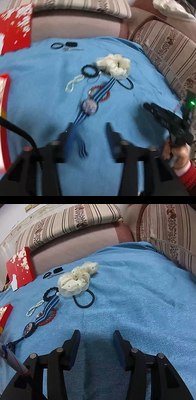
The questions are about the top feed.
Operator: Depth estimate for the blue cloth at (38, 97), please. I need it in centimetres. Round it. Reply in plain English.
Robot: From the viewpoint of this photo, the blue cloth at (38, 97) is 19 cm away.
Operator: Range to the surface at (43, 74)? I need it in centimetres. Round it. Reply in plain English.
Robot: The depth of the surface at (43, 74) is 23 cm.
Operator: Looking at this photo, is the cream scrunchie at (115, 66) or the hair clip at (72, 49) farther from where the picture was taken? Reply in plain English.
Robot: Looking at the cream scrunchie at (115, 66) and the hair clip at (72, 49), the one further back is the hair clip.
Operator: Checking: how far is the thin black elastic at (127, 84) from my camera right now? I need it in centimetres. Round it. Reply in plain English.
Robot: The thin black elastic at (127, 84) sits 30 cm from the camera.
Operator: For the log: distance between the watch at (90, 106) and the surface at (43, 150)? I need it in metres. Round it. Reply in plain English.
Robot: The distance separating the watch at (90, 106) and the surface at (43, 150) is roughly 0.16 m.
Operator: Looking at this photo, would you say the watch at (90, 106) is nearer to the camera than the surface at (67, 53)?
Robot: Yes
